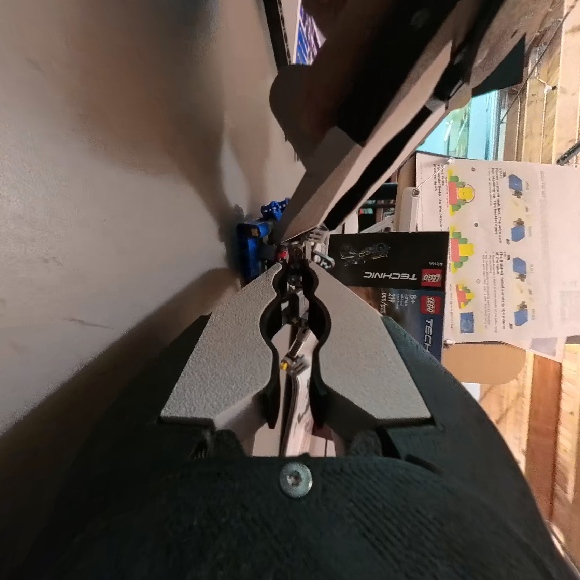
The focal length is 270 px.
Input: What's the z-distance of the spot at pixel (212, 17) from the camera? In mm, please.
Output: Close to 120 mm.
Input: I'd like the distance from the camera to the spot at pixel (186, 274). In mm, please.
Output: Its depth is about 118 mm.
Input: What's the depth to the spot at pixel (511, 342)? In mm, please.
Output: Estimated at 422 mm.
